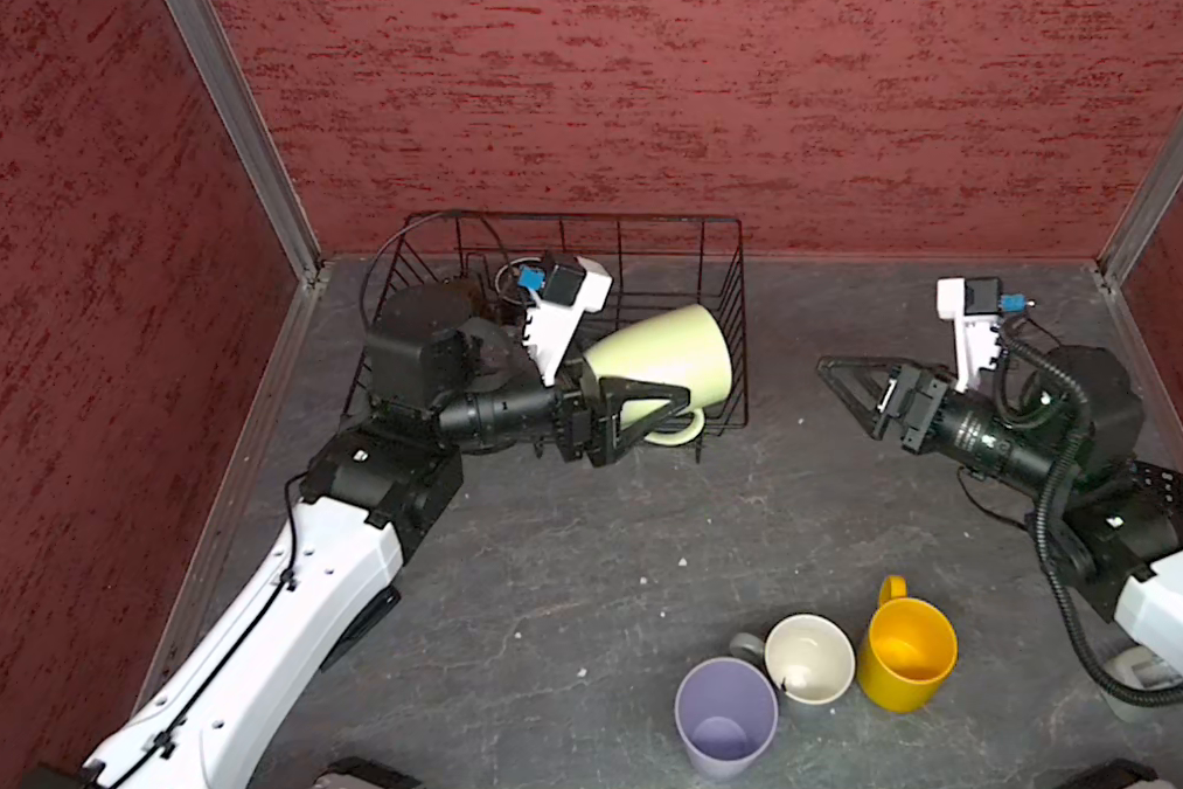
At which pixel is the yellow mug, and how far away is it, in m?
(907, 650), 0.864 m
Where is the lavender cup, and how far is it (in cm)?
(725, 714), 83.1 cm
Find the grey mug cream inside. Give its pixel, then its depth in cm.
(813, 656), 85.9 cm
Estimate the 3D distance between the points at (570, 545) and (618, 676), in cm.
15.6
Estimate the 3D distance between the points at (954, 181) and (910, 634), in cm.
62.2
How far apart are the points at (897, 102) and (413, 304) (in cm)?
73.2
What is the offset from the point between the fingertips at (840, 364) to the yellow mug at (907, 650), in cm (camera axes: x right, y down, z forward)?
9.7, 29.6, 14.1
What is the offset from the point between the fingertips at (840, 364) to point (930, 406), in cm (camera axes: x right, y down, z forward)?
5.1, 3.0, -8.8
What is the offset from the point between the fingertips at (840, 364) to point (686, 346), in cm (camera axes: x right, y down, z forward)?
-13.3, -1.5, -6.2
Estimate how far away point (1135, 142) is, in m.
1.123
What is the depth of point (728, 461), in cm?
102.8
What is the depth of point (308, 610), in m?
0.472
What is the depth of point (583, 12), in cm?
96.9
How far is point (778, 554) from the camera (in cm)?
95.4
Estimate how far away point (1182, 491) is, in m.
0.989
